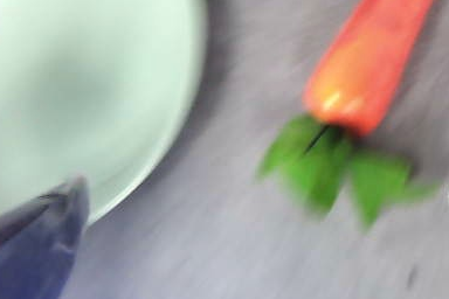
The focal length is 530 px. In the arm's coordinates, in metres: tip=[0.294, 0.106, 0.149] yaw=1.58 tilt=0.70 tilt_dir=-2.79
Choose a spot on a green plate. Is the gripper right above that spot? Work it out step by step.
Green plate: pixel (48, 56)
Spot straight below the gripper: (345, 217)
Gap right in the picture ~ -0.188 m
Gap up in the picture ~ 0.100 m
Picture right, in the arm's axes = (cos(yaw), sin(yaw)) = (cos(1.58), sin(1.58)) = (-0.009, 1.000)
Picture up, in the arm's axes = (-sin(yaw), cos(yaw)) = (-1.000, -0.009)
Move = gap right * picture right + gap up * picture up = -0.188 * (-0.009, 1.000) + 0.100 * (-1.000, -0.009) = (-0.098, -0.189) m
New position = tip + move = (0.294, 0.106) + (-0.098, -0.189) = (0.196, -0.083) m
Length of the move = sqrt((-0.098)**2 + (-0.189)**2) = 0.213 m
Lined up (within 0.02 m)? 0.213 >= 0.02, so no
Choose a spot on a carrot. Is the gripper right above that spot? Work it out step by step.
Carrot: pixel (393, 15)
Spot straight below the gripper: (345, 217)
Gap right in the picture ~ 0.029 m
Gap up in the picture ~ 0.093 m
Picture right, in the arm's axes = (cos(yaw), sin(yaw)) = (cos(1.58), sin(1.58)) = (-0.009, 1.000)
Picture up, in the arm's axes = (-sin(yaw), cos(yaw)) = (-1.000, -0.009)
Move = gap right * picture right + gap up * picture up = 0.029 * (-0.009, 1.000) + 0.093 * (-1.000, -0.009) = (-0.093, 0.028) m
New position = tip + move = (0.294, 0.106) + (-0.093, 0.028) = (0.201, 0.134) m
Length of the move = sqrt((-0.093)**2 + 0.028**2) = 0.097 m
Lined up (within 0.02 m)? 0.097 >= 0.02, so no
